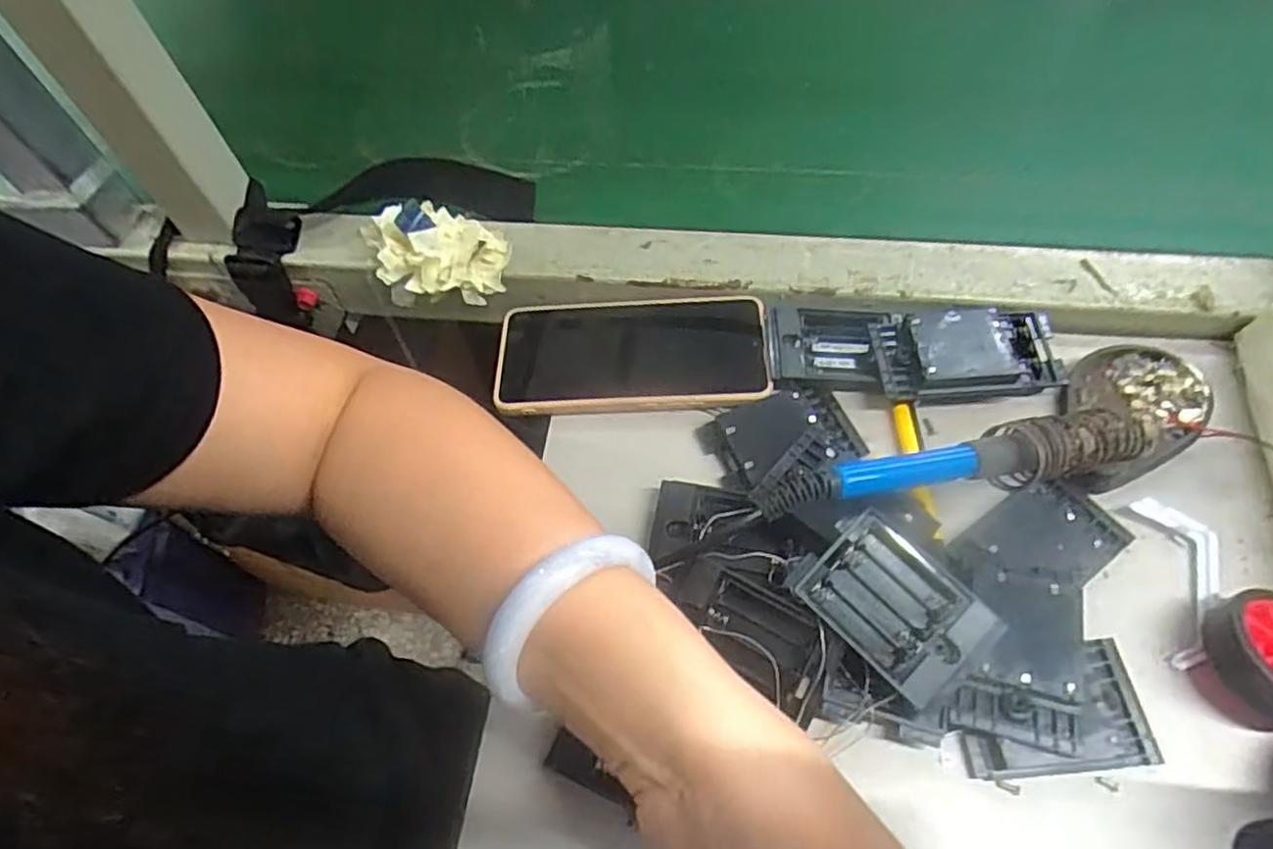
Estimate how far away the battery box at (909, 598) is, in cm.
31.5
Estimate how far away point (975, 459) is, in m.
0.281
